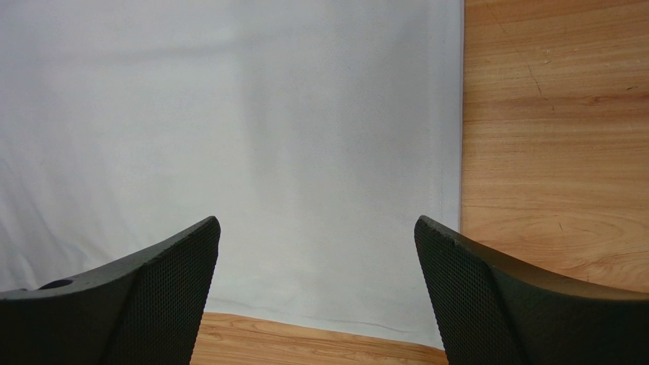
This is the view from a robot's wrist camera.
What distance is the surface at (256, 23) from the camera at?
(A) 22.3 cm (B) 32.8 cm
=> A
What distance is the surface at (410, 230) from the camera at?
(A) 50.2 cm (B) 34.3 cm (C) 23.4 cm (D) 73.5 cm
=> C
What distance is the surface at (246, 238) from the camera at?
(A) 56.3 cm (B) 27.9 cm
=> B
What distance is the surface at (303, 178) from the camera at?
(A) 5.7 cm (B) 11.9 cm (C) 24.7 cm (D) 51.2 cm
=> C
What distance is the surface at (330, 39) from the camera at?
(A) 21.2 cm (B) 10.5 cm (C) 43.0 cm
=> A
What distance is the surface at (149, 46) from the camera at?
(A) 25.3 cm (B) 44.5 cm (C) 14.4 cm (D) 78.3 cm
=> A
